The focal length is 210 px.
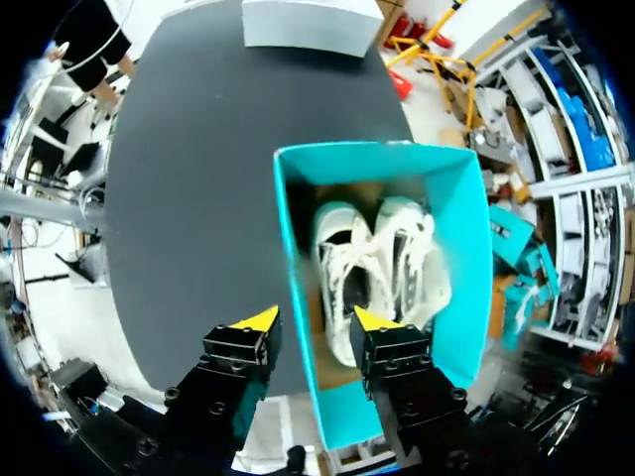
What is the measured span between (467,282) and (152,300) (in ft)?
1.821

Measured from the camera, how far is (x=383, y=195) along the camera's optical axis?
0.357 meters

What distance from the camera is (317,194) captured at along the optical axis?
1.106 feet

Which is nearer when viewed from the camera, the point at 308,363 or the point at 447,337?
the point at 308,363

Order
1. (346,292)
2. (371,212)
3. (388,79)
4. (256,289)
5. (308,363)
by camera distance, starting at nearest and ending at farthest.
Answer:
(308,363) < (346,292) < (256,289) < (371,212) < (388,79)

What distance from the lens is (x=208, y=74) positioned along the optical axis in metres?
0.312

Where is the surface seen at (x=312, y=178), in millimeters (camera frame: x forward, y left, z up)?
(289, 7, 81)

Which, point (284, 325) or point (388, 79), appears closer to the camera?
point (284, 325)

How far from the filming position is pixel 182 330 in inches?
11.65

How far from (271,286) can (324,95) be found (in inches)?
14.79

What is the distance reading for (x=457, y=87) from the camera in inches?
51.07

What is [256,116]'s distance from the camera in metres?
0.331

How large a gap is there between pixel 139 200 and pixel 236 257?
0.230 meters

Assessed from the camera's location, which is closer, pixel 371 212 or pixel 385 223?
pixel 385 223

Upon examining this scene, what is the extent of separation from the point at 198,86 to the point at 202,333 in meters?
0.492

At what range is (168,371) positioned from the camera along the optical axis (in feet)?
0.928

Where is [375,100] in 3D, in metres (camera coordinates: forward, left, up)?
(0.377, -0.127, 0.293)

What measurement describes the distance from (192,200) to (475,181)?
45.5 centimetres

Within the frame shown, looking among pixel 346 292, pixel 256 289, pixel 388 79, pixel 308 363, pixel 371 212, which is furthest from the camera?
pixel 388 79

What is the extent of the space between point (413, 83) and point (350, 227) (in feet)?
5.883

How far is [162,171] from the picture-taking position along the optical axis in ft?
0.974

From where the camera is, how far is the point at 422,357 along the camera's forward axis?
0.231ft

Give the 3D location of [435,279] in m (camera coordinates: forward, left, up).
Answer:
(0.288, -0.185, -0.069)
